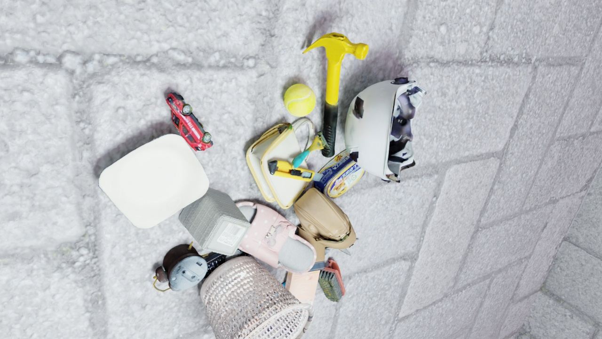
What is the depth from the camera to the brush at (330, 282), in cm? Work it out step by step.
Opposite edges: (327, 259), (338, 301)
True span across the view ≈ 12.4 cm
Span in the image = √((338 − 327)² + (301 − 259)²) = 43 px
Focal length ≈ 430 px
Depth = focal length × true span / span in the image = 430 × 12.4 / 43 = 124.0 cm
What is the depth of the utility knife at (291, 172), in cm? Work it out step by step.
Opposite edges: (268, 165), (322, 176)
True span across the view ≈ 11.7 cm
Span in the image = √((322 − 268)² + (176 − 165)²) = 55 px
Depth = focal length × true span / span in the image = 430 × 11.7 / 55 = 91.5 cm
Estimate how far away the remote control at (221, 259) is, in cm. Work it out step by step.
Opposite edges: (204, 277), (247, 254)
True span across the view ≈ 11.2 cm
Span in the image = √((247 − 204)² + (277 − 254)²) = 49 px
Depth = focal length × true span / span in the image = 430 × 11.2 / 49 = 98.3 cm
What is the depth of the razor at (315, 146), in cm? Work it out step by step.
Opposite edges: (324, 137), (294, 168)
True span across the view ≈ 9.2 cm
Span in the image = √((324 − 294)² + (168 − 137)²) = 43 px
Depth = focal length × true span / span in the image = 430 × 9.2 / 43 = 92.0 cm
